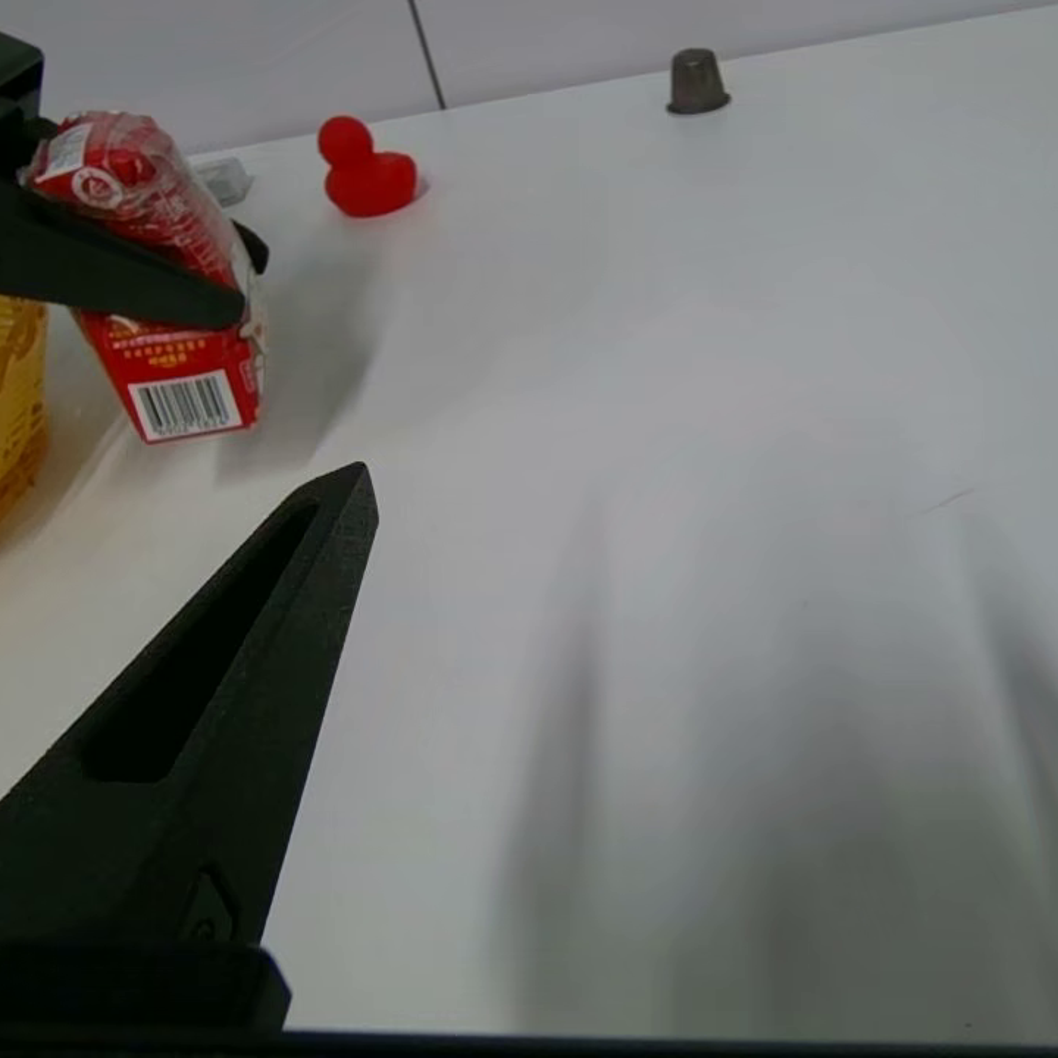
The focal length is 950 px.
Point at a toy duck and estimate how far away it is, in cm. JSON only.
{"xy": [365, 169], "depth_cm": 47.1}
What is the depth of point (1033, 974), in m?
0.194
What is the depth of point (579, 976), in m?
0.207
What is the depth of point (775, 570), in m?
0.278
